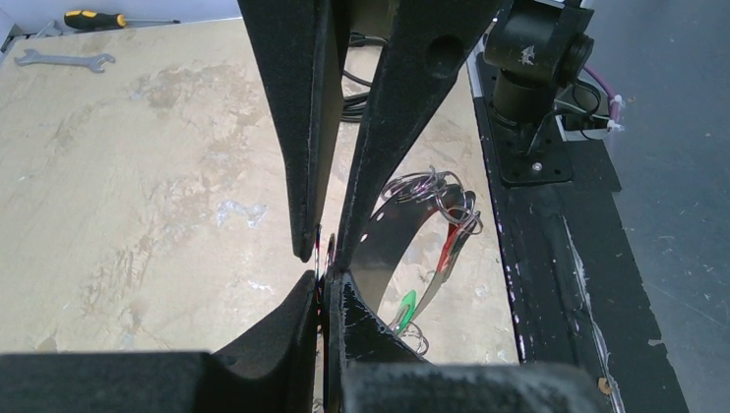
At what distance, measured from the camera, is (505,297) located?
1.257 feet

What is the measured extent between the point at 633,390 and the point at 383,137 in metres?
0.344

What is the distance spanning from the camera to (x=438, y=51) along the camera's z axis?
0.088 meters

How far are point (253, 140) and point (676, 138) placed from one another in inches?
18.26

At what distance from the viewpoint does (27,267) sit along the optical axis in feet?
1.444

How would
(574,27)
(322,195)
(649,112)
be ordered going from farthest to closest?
(649,112) → (574,27) → (322,195)

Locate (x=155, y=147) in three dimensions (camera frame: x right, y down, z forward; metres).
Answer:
(-0.260, -0.074, 0.515)

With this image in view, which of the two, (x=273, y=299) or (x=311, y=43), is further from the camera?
(x=273, y=299)

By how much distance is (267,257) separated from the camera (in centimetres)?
42.3

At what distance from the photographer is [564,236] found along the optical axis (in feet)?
1.322

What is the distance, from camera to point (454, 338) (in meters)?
0.368

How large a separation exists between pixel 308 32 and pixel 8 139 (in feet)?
2.166

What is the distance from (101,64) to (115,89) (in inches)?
2.84

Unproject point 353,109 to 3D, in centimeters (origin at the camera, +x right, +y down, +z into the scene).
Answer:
(-1.4, -11.5, 50.1)

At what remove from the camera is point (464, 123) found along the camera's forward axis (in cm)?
49.2

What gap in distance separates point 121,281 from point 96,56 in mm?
398

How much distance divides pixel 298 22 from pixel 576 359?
36.0 centimetres

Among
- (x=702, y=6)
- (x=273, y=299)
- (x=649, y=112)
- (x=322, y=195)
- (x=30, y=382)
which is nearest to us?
(x=30, y=382)

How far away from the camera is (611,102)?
0.475m

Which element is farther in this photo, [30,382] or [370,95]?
[370,95]

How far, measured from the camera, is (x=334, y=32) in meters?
0.091

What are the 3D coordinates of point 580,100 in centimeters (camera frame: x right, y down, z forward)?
(23.8, -11.7, 47.0)

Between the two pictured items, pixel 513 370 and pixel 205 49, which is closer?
pixel 513 370
